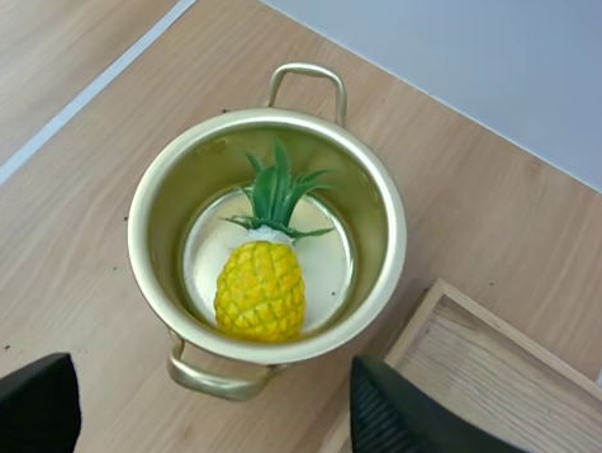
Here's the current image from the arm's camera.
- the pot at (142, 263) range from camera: 27.8 centimetres.
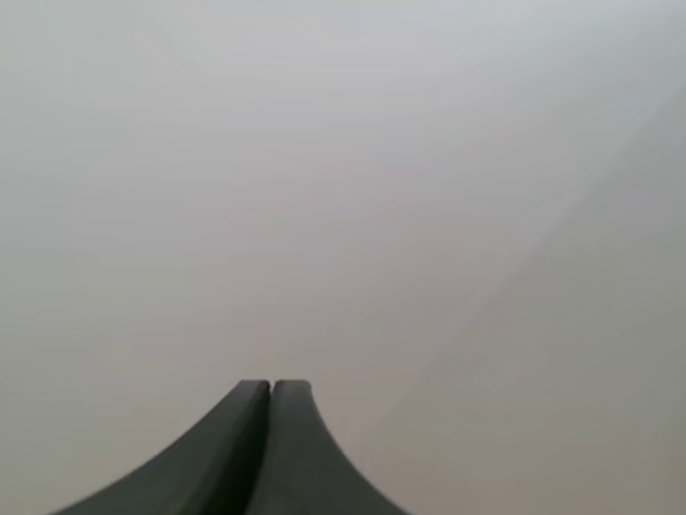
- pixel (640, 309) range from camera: 64.3 centimetres.
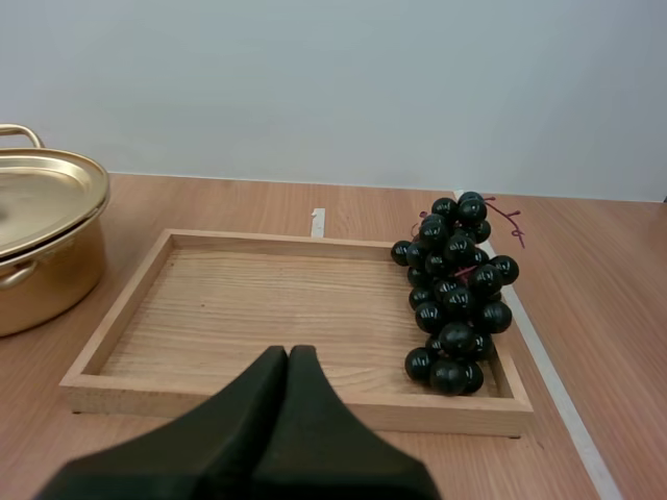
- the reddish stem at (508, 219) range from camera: 43.4 centimetres.
